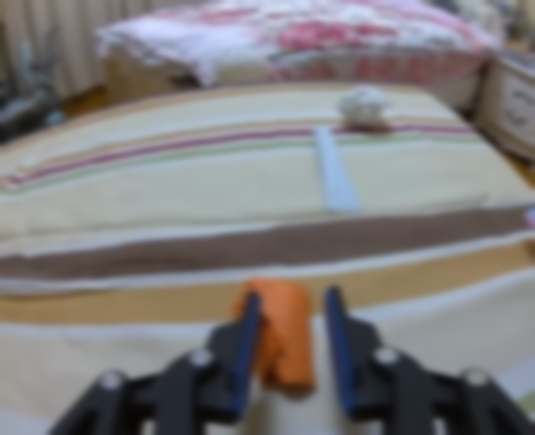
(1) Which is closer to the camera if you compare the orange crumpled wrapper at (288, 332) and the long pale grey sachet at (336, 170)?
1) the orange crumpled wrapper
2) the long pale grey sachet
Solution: 1
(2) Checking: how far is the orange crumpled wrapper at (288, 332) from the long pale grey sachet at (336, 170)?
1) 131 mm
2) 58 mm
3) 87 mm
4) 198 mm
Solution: 1
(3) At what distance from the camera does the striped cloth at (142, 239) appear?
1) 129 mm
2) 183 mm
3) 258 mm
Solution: 2
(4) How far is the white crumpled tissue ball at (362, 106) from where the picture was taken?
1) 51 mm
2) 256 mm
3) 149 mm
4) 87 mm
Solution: 2
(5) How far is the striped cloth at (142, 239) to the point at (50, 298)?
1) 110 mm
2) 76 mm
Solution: 2
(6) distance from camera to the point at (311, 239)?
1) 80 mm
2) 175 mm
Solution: 2
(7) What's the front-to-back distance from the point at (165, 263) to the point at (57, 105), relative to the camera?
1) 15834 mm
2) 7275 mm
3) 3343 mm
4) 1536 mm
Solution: 4
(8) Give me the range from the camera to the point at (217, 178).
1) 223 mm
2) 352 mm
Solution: 1
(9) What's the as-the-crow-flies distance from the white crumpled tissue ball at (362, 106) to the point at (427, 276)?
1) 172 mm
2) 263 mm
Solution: 1
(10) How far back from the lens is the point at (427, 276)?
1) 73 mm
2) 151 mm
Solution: 2
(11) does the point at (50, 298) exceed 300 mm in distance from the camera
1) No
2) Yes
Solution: 1
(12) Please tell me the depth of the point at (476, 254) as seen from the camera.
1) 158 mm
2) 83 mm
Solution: 1
